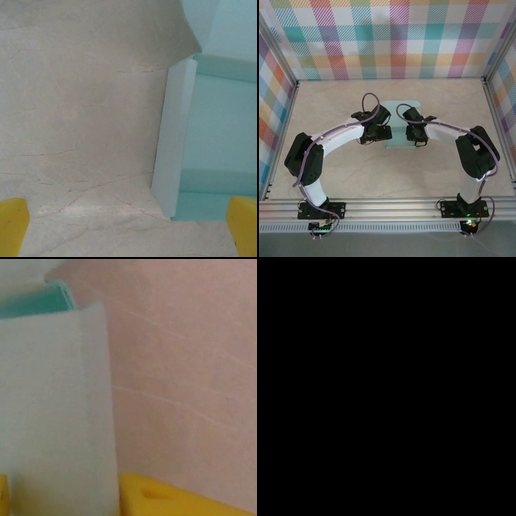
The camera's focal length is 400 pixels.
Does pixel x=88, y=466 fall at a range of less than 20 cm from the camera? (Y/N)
Y

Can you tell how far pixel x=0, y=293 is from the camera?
10.4 cm

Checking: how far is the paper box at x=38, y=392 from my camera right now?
8.0 cm

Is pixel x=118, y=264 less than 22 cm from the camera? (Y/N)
Y

